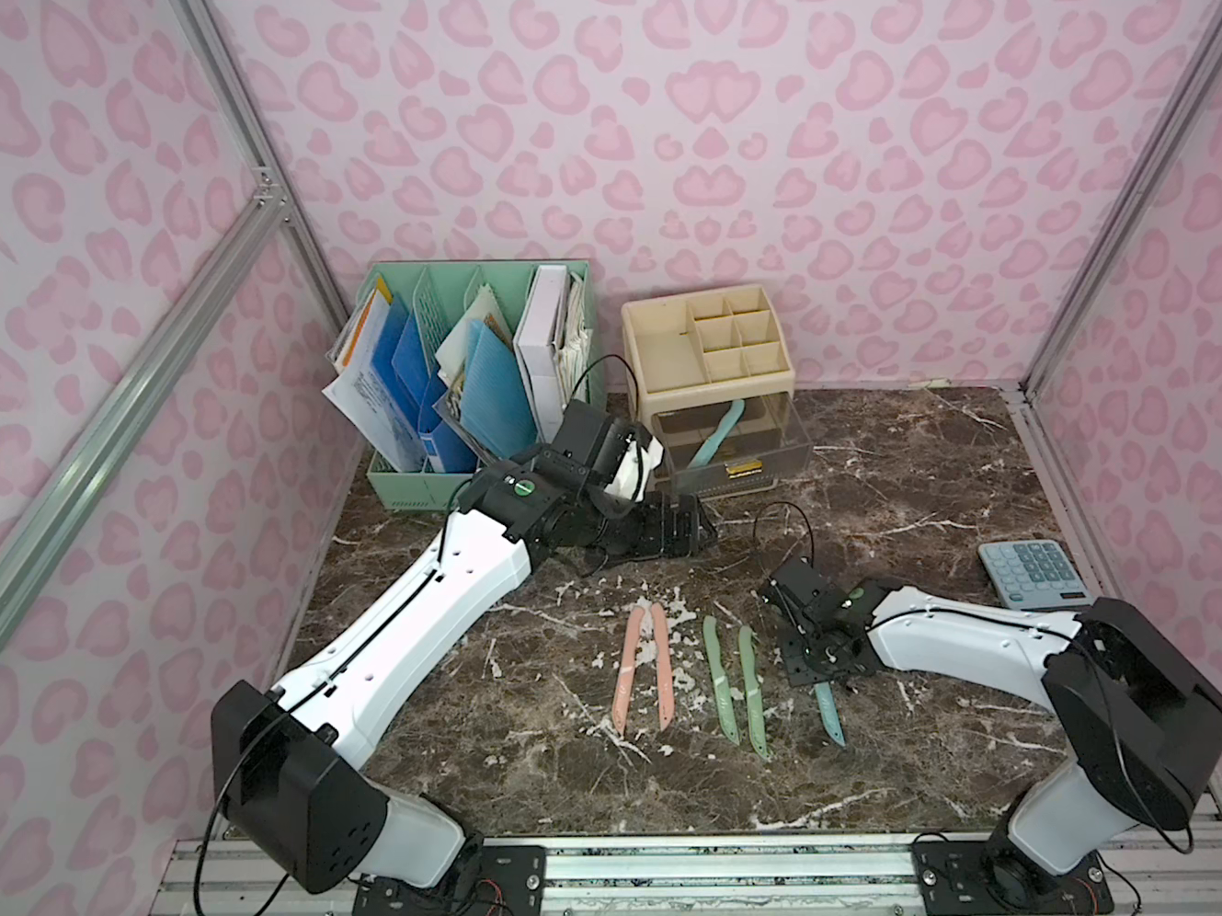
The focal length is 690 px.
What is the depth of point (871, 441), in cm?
116.5
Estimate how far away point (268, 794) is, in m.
0.45
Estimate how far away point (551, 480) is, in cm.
57.4
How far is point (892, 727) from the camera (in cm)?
86.0
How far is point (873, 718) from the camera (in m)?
0.87
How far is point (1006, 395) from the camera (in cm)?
125.5
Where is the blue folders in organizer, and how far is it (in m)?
(409, 387), 0.997 m
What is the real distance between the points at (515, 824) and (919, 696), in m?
0.52
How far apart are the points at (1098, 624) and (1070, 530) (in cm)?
66.2
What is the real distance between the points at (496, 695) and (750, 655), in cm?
33.5
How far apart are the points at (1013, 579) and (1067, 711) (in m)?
0.54
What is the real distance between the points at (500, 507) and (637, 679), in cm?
46.2
